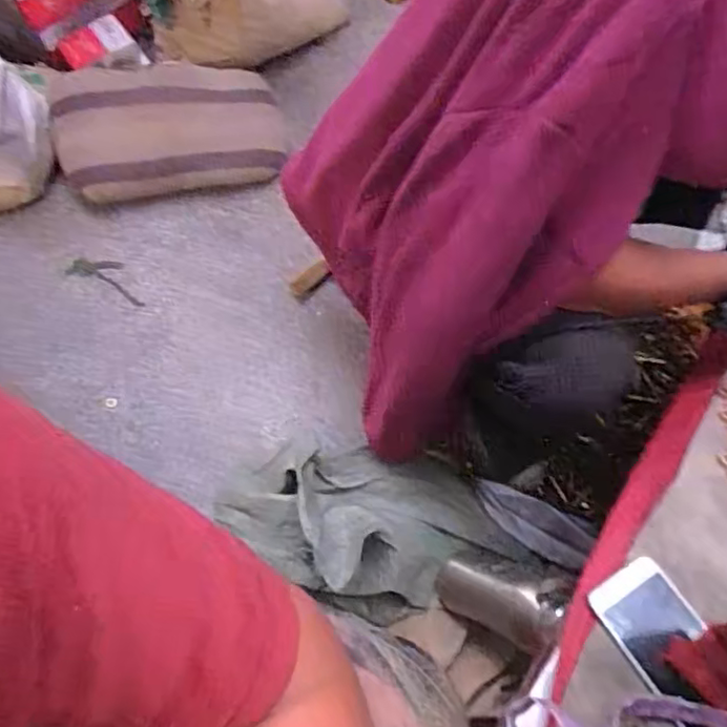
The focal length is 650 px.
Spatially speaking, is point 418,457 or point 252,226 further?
point 252,226

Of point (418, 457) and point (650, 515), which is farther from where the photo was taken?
point (418, 457)

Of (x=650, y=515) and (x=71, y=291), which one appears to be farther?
(x=71, y=291)

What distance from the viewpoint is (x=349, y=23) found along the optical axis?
1.457 metres

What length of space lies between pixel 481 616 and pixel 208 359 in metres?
0.629

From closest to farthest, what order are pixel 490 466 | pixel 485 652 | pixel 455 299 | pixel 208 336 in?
pixel 455 299 → pixel 485 652 → pixel 490 466 → pixel 208 336

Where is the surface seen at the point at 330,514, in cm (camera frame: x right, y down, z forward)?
(-4.6, 21.2, 90.6)

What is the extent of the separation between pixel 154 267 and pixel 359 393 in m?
0.467

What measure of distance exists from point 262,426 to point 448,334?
43.1 centimetres

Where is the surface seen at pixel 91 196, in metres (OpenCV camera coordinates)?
(-0.532, -0.326, 1.263)

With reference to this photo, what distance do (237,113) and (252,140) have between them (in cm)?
5.6

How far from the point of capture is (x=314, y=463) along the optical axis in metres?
0.946

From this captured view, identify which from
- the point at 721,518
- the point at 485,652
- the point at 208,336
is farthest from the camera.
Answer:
the point at 208,336

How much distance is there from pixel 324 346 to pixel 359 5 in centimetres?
85.0

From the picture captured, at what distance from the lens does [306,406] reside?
110.1 centimetres

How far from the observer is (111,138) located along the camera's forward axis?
4.180 ft

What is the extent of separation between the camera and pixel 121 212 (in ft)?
4.162

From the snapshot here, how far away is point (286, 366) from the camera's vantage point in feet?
3.703

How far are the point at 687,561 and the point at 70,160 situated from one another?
126.2 cm

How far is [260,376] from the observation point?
112.5 centimetres

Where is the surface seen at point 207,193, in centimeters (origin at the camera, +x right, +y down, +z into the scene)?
(-30.9, -33.6, 127.6)

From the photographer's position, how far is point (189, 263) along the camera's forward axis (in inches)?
47.83

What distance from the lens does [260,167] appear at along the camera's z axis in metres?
1.222
